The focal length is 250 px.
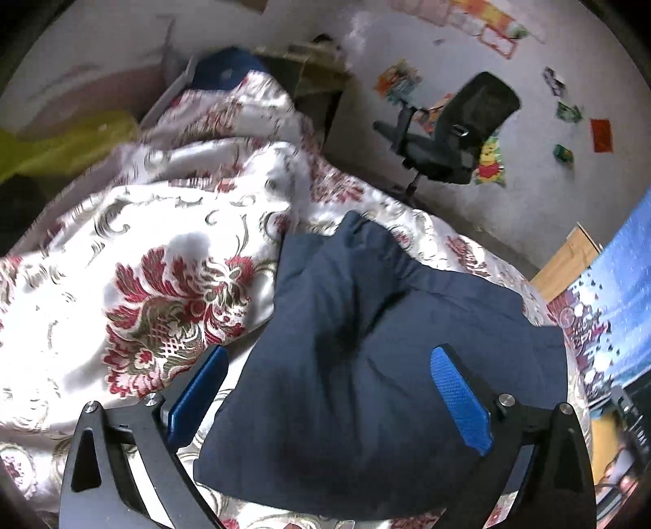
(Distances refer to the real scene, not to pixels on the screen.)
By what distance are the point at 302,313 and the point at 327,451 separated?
0.10 meters

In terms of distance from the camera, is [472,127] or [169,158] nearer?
[169,158]

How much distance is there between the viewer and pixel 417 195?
1.81 meters

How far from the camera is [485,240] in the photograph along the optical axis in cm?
175.3

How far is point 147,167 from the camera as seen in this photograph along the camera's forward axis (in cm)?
31.8

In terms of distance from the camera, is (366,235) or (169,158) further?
(169,158)

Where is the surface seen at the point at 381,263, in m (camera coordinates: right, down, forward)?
(0.052, -0.010, 0.238)

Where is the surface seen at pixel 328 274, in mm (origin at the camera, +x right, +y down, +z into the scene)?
(1, 0, 203)

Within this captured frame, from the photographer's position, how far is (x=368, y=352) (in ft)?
0.62

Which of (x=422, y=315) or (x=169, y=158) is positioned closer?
(x=422, y=315)

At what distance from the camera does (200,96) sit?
389 millimetres

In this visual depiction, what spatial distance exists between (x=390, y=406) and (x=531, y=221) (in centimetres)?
240.7

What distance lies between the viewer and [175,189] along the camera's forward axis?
0.910 feet

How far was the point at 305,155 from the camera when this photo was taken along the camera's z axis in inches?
20.29

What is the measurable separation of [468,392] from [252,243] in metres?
0.27

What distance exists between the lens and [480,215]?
5.950ft

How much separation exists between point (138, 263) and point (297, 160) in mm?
380

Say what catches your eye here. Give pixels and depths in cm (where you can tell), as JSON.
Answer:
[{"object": "dark navy garment", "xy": [366, 346], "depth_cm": 19.3}, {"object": "floral bedspread", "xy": [143, 285], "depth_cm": 18.6}, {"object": "yellow cloth", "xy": [61, 143]}]
